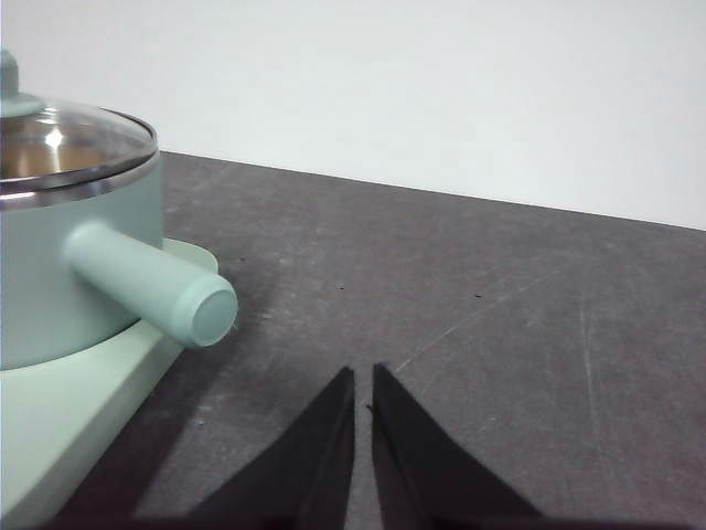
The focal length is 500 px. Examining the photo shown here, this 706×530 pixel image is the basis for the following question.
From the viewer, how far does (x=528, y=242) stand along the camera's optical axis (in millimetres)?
604

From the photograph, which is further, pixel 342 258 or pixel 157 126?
pixel 157 126

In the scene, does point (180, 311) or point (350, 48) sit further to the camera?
point (350, 48)

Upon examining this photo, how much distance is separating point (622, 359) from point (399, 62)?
463 mm

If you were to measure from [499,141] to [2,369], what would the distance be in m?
0.624

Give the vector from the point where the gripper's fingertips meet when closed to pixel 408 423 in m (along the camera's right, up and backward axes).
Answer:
(0.008, 0.000, 0.032)

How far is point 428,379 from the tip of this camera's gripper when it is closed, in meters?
0.241

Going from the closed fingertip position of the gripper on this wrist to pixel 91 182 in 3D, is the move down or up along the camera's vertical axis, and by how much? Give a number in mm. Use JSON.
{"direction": "up", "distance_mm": 66}

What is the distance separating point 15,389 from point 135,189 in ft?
0.351

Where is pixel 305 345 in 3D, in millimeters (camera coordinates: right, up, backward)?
(-43, -61, -373)

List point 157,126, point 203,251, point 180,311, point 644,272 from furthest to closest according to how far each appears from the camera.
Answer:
1. point 157,126
2. point 644,272
3. point 203,251
4. point 180,311

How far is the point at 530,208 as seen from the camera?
2.358ft

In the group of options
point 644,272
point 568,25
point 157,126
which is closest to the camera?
point 644,272

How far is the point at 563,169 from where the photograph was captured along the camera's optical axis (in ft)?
2.300

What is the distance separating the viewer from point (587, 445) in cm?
31.5

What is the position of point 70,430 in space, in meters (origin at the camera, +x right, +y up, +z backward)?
(-0.123, -0.070, -0.211)

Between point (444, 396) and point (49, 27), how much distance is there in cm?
75.1

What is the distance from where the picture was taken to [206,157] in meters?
0.760

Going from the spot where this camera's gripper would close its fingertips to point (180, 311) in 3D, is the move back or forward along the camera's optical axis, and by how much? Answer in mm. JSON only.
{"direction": "forward", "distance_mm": 70}

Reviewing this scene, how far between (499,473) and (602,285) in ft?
0.998

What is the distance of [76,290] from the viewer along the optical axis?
0.239 metres

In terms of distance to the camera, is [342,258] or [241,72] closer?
[342,258]

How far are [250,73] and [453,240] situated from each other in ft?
1.220

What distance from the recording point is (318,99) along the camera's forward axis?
70.2cm

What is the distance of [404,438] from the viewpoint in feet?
0.280

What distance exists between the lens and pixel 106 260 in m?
0.221

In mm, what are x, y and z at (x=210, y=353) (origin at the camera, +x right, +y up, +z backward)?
(-107, -64, -352)
